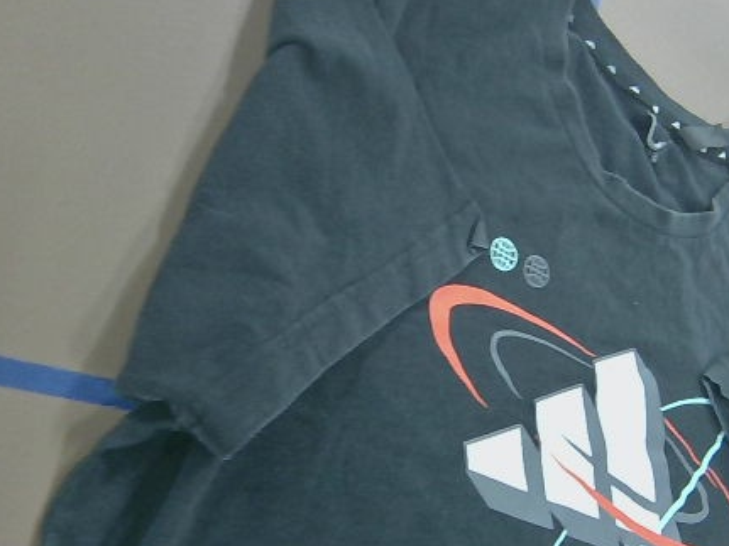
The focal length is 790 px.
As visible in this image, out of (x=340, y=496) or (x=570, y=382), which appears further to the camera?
(x=570, y=382)

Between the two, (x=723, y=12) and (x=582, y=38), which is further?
(x=723, y=12)

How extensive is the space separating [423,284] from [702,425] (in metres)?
0.216

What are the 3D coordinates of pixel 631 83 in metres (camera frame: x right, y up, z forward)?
(0.167, 0.118, 0.491)

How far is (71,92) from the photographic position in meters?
0.308

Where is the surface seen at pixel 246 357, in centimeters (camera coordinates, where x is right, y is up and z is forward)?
(-4.5, -3.2, 29.9)

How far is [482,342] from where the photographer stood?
38.6 centimetres

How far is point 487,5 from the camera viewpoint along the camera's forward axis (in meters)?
0.434

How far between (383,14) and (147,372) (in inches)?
8.41

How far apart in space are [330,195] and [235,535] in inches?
5.83

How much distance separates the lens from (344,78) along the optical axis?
36.2cm

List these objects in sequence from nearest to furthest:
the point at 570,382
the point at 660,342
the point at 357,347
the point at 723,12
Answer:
1. the point at 357,347
2. the point at 570,382
3. the point at 660,342
4. the point at 723,12

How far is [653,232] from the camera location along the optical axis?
1.531ft

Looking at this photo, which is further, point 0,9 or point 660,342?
point 660,342

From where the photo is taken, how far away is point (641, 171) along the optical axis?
0.474m

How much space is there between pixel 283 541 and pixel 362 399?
0.226 ft

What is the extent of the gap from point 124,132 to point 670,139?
343mm

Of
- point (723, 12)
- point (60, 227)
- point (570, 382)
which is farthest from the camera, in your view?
point (723, 12)

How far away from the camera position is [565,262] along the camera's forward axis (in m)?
0.428

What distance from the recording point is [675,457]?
444 millimetres

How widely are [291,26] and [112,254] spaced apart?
12.7cm

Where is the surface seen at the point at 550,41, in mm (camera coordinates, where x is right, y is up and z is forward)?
(106, 132, 451)

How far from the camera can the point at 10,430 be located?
0.272m
